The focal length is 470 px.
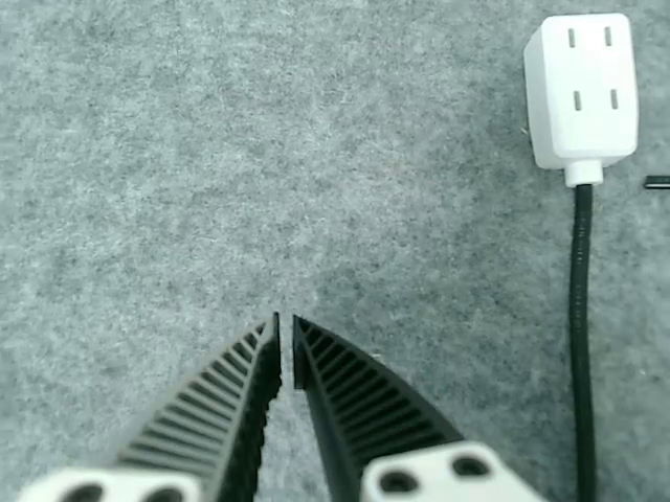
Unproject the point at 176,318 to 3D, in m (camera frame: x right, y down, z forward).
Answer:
(-0.052, 0.025, 0.167)

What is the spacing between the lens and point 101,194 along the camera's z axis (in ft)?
0.558

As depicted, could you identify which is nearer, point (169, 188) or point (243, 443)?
point (243, 443)

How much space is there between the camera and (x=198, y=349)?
0.540 ft

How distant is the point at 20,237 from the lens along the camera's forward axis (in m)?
0.170

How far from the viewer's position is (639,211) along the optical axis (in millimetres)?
162

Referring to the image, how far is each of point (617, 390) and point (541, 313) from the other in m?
0.035

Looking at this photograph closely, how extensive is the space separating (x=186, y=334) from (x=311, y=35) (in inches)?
4.54

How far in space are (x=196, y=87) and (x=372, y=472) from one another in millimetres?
145

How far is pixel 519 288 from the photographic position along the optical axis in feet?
0.533

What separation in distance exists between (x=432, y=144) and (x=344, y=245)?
4.7 centimetres

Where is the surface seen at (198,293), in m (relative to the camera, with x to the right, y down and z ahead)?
(-0.045, 0.016, 0.167)

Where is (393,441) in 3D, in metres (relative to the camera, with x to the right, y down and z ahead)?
(0.012, 0.034, 0.084)

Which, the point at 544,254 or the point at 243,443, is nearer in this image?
the point at 243,443

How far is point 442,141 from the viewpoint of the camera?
16.6 centimetres

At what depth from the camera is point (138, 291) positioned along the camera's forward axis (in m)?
0.168

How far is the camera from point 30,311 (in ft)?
0.552

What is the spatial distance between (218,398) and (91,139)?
121 mm

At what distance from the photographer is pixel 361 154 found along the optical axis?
16.7 centimetres

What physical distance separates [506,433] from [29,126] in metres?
0.199

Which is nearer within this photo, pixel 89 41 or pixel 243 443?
pixel 243 443
